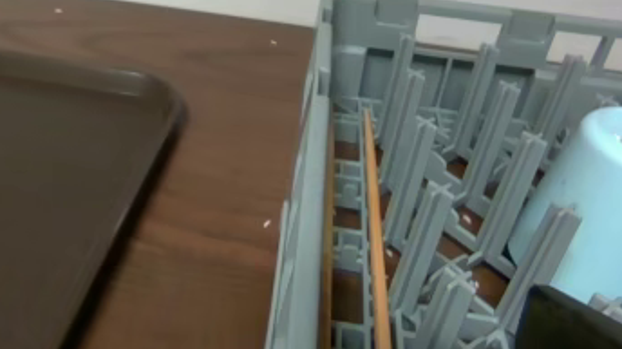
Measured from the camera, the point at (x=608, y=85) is 43.5 cm away.
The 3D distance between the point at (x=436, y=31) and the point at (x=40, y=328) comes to 37.1 cm.
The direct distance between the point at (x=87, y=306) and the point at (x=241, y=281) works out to 8.3 cm.
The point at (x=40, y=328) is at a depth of 27.9 cm.
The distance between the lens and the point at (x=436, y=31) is 49.2 cm.
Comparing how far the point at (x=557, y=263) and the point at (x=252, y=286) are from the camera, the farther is the point at (x=252, y=286).
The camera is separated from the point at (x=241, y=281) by 32.8 cm.
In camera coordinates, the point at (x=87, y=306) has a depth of 29.5 cm.
